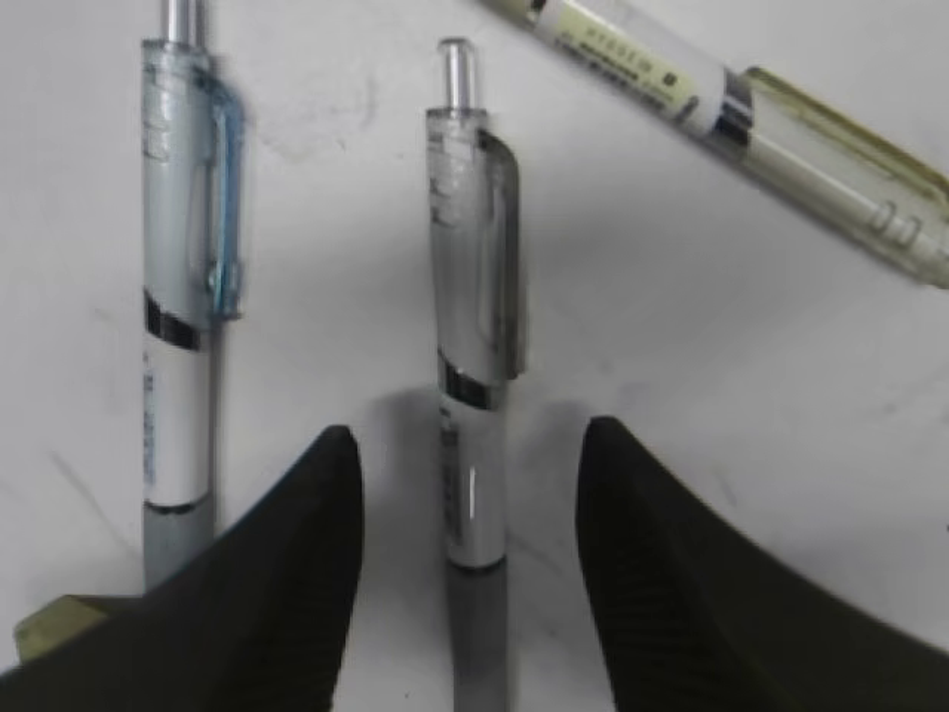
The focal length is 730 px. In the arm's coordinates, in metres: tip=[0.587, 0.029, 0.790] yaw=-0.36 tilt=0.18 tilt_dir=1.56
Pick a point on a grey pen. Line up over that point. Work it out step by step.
Grey pen: at (476, 297)
Going straight down, the gripper lands at: (473, 454)
Gap right in the picture ~ 0.001 m
Gap up in the picture ~ 0.029 m
Picture right, in the arm's axes = (cos(yaw), sin(yaw)) = (cos(-0.36), sin(-0.36)) = (0.936, -0.352)
Picture up, in the arm's axes = (-sin(yaw), cos(yaw)) = (0.352, 0.936)
Move = gap right * picture right + gap up * picture up = 0.001 * (0.936, -0.352) + 0.029 * (0.352, 0.936) = (0.011, 0.027) m
New position = tip + move = (0.587, 0.029) + (0.011, 0.027) = (0.598, 0.056) m
Distance to move = sqrt(0.011**2 + 0.027**2) = 0.029 m
Already lined up (within 0.02 m)? 0.029 >= 0.02, so no
